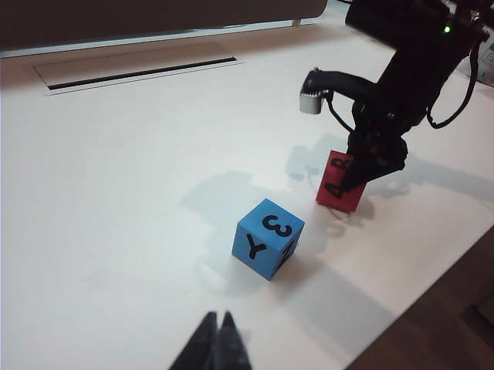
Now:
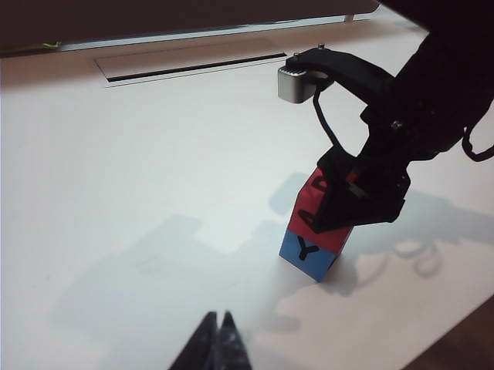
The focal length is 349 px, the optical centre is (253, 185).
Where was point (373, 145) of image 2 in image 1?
moved
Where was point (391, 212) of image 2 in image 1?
moved
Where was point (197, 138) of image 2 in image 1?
[147, 145]
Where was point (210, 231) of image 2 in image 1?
[162, 239]
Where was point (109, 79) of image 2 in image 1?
[50, 87]
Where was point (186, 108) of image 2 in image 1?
[134, 114]
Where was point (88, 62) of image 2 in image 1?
[26, 69]
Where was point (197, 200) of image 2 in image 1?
[148, 209]
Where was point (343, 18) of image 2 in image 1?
[291, 22]
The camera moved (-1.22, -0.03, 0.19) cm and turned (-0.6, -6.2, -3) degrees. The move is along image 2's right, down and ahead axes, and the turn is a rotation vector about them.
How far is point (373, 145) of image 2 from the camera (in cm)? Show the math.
Match in image 1: it moved, so can't triangulate
Estimated depth ≈ 25.1 cm
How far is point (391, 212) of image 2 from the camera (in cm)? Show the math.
Match in image 1: it moved, so can't triangulate
Estimated depth ≈ 26.3 cm
